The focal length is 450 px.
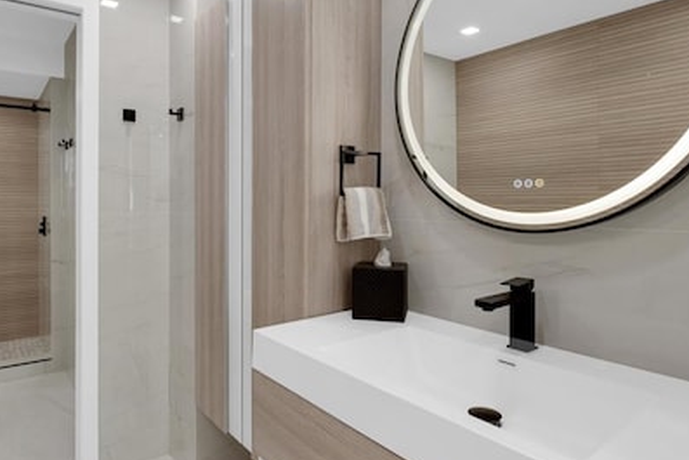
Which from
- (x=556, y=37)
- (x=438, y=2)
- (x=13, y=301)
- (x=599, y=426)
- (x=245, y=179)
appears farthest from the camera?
(x=13, y=301)

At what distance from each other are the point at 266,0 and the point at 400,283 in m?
1.08

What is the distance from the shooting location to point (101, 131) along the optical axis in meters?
2.07

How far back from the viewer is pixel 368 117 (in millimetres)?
1559

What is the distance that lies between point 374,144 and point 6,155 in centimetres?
241

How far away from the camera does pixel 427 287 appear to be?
4.79 feet

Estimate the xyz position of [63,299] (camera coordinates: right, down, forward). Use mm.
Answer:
(-1703, 418, 2550)

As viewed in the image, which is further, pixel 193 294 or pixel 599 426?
pixel 193 294

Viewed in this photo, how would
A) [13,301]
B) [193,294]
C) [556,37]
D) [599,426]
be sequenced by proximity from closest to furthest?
1. [599,426]
2. [556,37]
3. [193,294]
4. [13,301]

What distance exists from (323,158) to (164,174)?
1.24 m

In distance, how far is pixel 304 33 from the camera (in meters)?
1.36

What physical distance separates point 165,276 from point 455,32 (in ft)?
5.92

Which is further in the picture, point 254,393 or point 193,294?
point 193,294

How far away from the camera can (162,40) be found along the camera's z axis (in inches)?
88.6

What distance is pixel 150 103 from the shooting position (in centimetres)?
222

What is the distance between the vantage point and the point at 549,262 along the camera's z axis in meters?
1.18

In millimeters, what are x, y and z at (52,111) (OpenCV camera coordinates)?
(-1786, -721, 2540)

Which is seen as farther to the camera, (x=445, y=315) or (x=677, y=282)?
(x=445, y=315)

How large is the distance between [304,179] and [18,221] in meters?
2.27

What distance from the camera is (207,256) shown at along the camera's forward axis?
196cm

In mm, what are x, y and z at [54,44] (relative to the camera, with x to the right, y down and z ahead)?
(-1652, -1055, 2353)

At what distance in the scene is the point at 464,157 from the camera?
1339 mm

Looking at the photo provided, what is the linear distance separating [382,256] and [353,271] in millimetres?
106
